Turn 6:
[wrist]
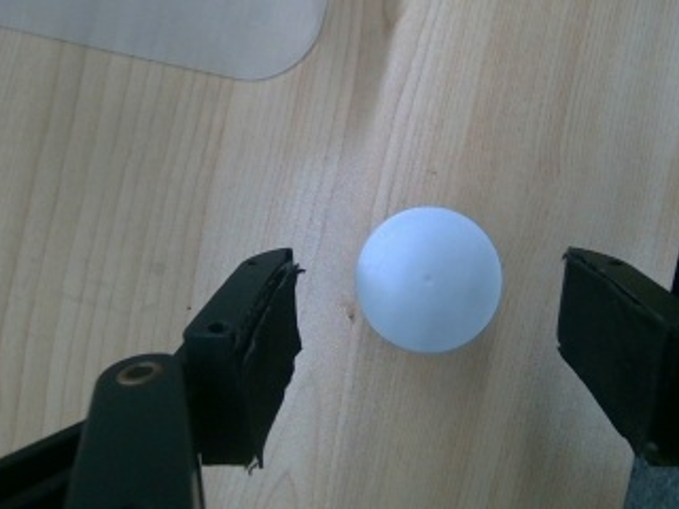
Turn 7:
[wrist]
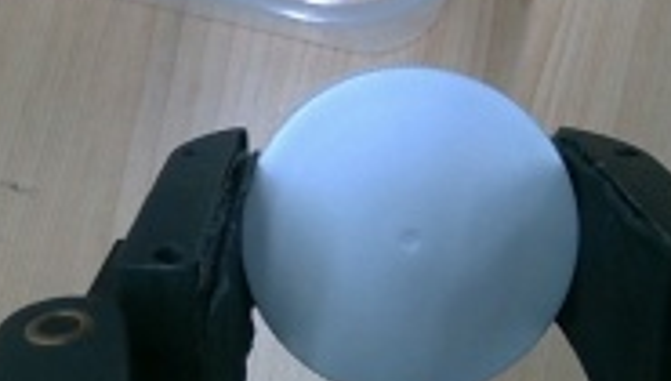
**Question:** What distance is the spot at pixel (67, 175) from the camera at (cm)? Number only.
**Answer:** 29.5

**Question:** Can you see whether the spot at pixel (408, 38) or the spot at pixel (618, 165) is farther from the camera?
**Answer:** spot at pixel (408, 38)

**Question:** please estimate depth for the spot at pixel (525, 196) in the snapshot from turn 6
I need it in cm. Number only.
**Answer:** 17.1

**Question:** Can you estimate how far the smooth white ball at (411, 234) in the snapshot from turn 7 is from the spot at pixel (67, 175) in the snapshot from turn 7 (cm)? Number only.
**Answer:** 23.9

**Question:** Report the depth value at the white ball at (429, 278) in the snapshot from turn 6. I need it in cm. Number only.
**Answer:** 12.4

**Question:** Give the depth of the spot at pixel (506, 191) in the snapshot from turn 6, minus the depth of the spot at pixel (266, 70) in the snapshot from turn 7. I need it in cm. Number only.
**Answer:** -11.3

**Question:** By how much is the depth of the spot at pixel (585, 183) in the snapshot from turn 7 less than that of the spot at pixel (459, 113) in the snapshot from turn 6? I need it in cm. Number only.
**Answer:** 8.8

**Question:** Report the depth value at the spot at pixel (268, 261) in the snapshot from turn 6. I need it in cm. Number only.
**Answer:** 9.6

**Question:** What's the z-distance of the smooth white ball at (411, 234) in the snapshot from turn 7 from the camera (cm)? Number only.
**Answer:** 8.3

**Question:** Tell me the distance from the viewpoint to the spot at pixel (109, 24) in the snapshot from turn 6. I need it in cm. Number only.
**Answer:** 19.7

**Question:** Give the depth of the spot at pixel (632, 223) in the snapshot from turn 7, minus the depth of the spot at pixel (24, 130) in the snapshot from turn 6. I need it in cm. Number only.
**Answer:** -12.3

